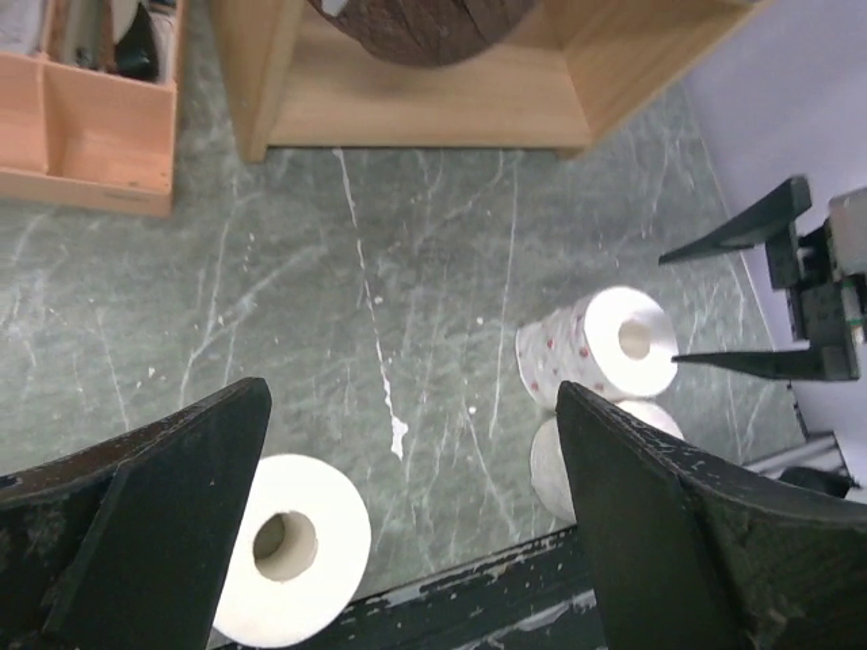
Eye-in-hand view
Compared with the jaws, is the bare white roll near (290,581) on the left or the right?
Left
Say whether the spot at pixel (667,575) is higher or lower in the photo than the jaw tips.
Lower
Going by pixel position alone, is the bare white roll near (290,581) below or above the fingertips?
Below
